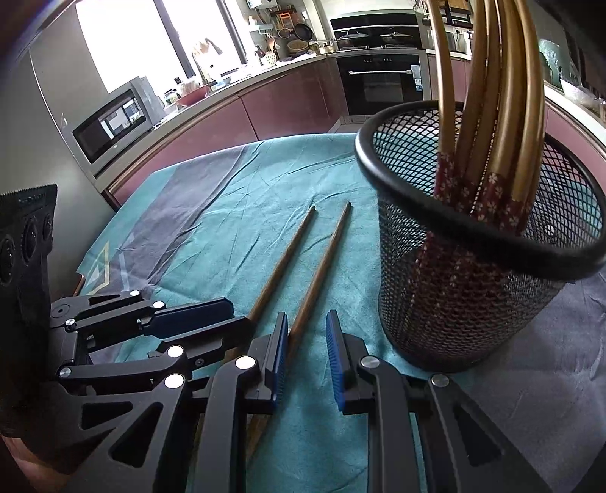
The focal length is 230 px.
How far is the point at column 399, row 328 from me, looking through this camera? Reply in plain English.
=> From the viewpoint of this photo, the point at column 399, row 328 is 9.5 cm away.
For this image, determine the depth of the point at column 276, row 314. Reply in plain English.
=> Measured from the camera, the point at column 276, row 314 is 13.8 cm away.
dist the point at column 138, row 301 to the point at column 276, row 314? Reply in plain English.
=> Measured in 3D, the distance from the point at column 138, row 301 to the point at column 276, row 314 is 9.4 cm.
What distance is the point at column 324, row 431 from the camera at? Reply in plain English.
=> From the look of it, the point at column 324, row 431 is 9.0 cm from the camera.
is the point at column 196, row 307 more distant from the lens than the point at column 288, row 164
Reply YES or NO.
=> NO
